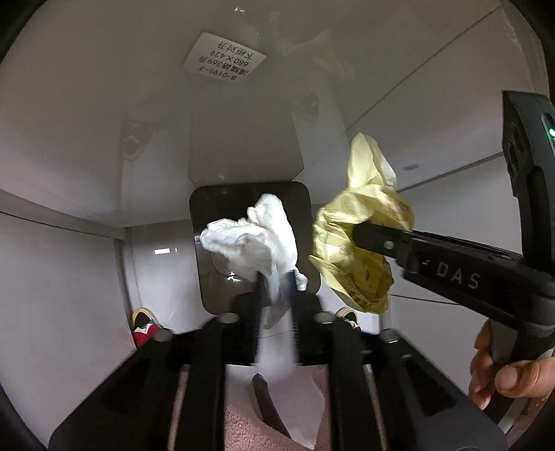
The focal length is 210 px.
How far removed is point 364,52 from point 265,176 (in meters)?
0.243

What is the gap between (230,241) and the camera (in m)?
0.120

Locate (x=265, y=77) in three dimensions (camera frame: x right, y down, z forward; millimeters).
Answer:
(-8, -92, 112)

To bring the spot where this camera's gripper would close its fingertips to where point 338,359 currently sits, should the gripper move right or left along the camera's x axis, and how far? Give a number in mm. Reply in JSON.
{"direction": "right", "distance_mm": 19}

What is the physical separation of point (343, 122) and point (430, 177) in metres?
0.478

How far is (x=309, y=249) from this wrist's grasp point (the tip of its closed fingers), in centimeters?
23.1

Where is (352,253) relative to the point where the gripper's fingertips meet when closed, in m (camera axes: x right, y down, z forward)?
(0.056, -0.013, 0.022)

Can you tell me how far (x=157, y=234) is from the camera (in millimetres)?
597

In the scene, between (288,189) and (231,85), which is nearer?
(231,85)

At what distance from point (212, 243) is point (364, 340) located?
0.315 feet

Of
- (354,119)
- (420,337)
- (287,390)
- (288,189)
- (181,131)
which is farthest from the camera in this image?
(287,390)

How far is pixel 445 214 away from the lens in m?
0.463

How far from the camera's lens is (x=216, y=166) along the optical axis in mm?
251

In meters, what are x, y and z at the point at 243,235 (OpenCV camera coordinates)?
(-0.019, 0.007, 0.118)

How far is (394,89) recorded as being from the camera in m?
0.125

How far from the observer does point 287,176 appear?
13.42 inches

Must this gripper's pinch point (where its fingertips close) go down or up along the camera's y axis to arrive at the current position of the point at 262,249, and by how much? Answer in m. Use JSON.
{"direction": "up", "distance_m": 0.021}

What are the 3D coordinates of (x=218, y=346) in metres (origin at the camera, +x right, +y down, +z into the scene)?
(-0.019, 0.040, 0.059)

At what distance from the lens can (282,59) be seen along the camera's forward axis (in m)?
0.096

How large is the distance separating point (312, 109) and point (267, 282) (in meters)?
0.138

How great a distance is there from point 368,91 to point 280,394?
911 millimetres

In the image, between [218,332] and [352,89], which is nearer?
[218,332]

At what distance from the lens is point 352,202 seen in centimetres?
14.1

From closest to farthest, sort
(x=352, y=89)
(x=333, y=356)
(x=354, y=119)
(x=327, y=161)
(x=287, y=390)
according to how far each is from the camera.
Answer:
(x=333, y=356) → (x=352, y=89) → (x=354, y=119) → (x=327, y=161) → (x=287, y=390)

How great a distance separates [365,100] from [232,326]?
0.593 ft

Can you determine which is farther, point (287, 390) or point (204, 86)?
point (287, 390)

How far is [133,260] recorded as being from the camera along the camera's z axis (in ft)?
1.854
